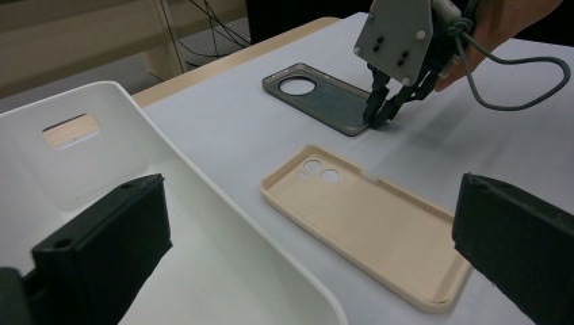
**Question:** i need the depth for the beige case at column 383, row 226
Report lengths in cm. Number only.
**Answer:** 23.4

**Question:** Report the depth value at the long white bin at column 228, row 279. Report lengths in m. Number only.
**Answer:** 0.209

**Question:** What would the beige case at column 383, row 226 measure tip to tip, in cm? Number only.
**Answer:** 17.1

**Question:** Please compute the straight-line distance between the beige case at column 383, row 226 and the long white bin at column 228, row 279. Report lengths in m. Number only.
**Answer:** 0.126

